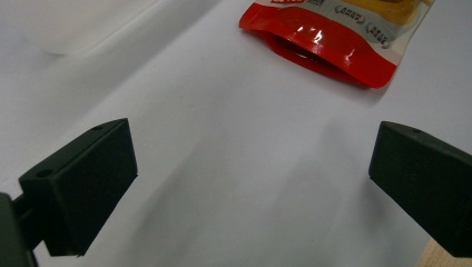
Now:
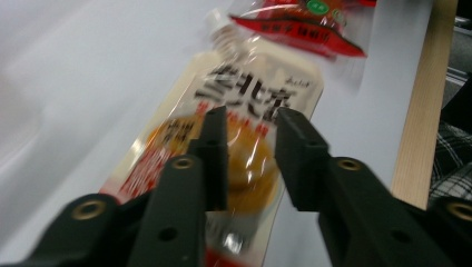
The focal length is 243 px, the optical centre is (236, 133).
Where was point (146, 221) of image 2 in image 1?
on the gripper
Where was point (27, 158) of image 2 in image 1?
out of view
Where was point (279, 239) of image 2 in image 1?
[410, 62]
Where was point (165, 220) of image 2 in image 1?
on the gripper
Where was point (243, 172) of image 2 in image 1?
out of view
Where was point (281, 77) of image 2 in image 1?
out of view
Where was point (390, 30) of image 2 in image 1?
out of view
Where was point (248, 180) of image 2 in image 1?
out of view
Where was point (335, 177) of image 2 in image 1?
on the gripper
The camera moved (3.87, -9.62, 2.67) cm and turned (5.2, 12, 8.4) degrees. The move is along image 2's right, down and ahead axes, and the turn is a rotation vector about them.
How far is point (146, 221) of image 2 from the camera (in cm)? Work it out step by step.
In image 1: it moves with the camera, so can't triangulate
Depth ≈ 5.5 cm
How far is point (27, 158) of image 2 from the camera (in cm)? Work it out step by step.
In image 1: out of view, so can't triangulate
Depth ≈ 14.5 cm
